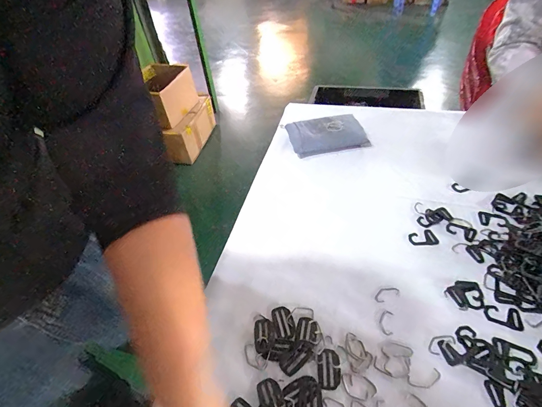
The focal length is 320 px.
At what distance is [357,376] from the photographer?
38.0 cm

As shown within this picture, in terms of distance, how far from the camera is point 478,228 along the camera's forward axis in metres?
0.519

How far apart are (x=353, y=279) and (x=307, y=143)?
331 millimetres

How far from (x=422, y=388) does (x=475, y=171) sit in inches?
24.59

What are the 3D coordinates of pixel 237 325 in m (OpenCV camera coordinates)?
(-0.046, 0.168, 0.435)

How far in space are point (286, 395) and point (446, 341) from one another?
0.692 ft

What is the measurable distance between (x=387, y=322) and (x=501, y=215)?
0.951ft

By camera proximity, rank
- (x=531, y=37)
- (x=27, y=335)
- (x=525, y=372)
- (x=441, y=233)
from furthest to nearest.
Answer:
(x=531, y=37)
(x=441, y=233)
(x=525, y=372)
(x=27, y=335)

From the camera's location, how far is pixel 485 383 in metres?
0.363

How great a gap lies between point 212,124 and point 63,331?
1.677 m

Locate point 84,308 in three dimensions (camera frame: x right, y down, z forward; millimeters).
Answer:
(-215, 121, 366)

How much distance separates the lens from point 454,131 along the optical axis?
76.8cm

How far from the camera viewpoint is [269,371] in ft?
1.290

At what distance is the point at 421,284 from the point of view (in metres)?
0.457

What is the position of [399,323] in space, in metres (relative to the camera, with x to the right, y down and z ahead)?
(0.170, 0.159, 0.420)

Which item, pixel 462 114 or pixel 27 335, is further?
pixel 462 114

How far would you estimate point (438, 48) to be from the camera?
6.959ft

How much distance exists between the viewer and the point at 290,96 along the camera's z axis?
7.225 feet

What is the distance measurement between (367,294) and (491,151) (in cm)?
52.8

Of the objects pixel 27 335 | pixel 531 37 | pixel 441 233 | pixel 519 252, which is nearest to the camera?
pixel 27 335

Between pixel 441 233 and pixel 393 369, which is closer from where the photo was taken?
pixel 393 369

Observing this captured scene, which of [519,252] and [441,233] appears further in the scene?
[441,233]

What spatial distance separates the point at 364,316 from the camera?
43.5cm
